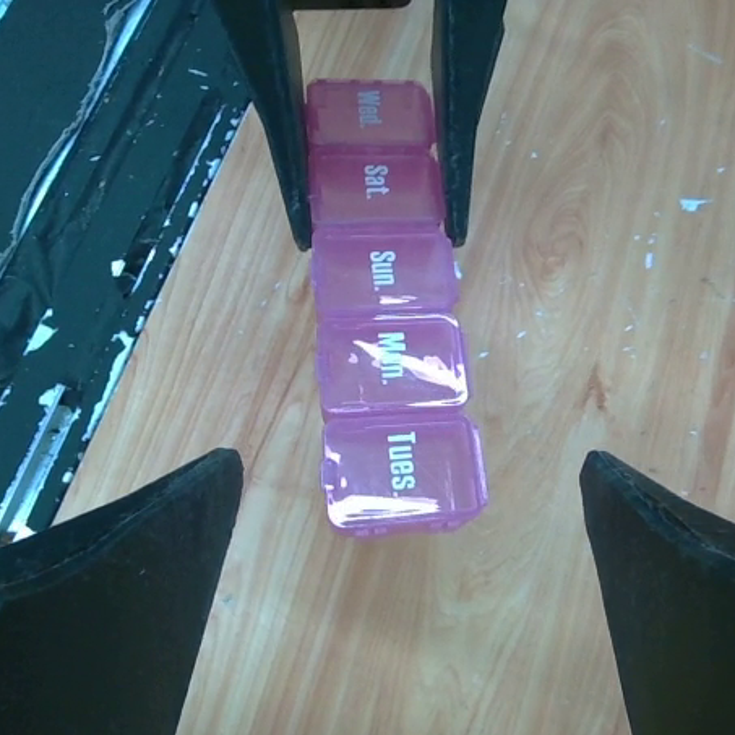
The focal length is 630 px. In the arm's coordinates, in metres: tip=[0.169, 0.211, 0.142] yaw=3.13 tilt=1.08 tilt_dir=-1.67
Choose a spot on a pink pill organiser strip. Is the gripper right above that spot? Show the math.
Pink pill organiser strip: at (403, 461)
Going straight down, the gripper lands at: (406, 469)
Offset right in the picture ≈ -0.001 m
Offset up in the picture ≈ 0.002 m
Picture right, in the arm's axes = (cos(yaw), sin(yaw)) = (cos(3.13), sin(3.13)) = (-1.000, 0.012)
Picture up, in the arm's axes = (-sin(yaw), cos(yaw)) = (-0.012, -1.000)
Move = offset right × picture right + offset up × picture up = -0.001 × (-1.000, 0.012) + 0.002 × (-0.012, -1.000) = (0.001, -0.002) m
Goal = tip + move = (0.169, 0.211) + (0.001, -0.002) = (0.170, 0.209) m
Length of the move = √(0.001² + (-0.002)²) = 0.002 m
Lined up (within 0.02 m)? 0.002 < 0.02, so yes
